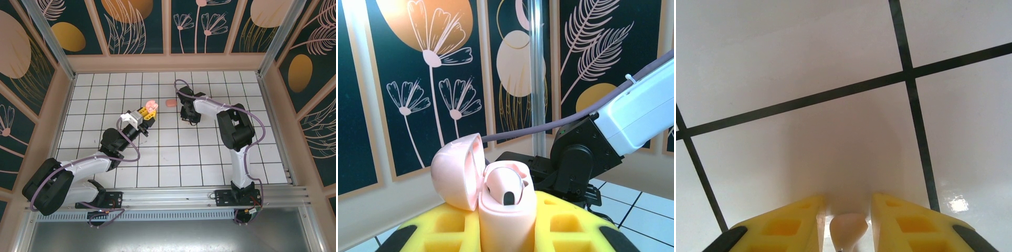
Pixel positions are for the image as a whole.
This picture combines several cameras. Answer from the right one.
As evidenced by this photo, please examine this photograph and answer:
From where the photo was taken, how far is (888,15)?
7.7 cm

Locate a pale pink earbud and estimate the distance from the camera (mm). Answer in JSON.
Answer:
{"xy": [848, 228], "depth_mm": 91}

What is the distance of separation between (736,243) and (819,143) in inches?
1.79

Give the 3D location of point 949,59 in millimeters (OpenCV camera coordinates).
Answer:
(41, -26, 79)

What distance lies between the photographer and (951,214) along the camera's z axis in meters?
0.09

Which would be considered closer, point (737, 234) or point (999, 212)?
point (737, 234)

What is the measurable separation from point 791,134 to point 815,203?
0.03m

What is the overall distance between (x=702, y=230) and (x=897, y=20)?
5.14 inches

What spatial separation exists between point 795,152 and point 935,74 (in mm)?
66

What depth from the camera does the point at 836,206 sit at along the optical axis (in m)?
0.09

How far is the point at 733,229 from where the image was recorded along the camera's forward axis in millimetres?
63

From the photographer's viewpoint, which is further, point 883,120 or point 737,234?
point 883,120

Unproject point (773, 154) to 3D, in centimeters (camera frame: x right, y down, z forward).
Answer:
(-3.1, 1.2, 9.1)

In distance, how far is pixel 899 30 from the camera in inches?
3.07

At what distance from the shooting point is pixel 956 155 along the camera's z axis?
8.6 cm

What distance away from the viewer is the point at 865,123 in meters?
0.09

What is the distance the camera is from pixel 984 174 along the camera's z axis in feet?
0.29

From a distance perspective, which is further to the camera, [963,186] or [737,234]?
[963,186]

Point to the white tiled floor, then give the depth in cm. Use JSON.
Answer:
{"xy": [781, 63], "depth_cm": 8.3}
